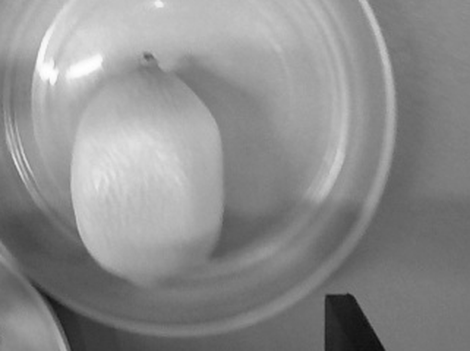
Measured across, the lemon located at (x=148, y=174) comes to 6 centimetres.
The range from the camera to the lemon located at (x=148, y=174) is 20 centimetres.
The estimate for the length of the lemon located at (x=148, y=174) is 9 centimetres.
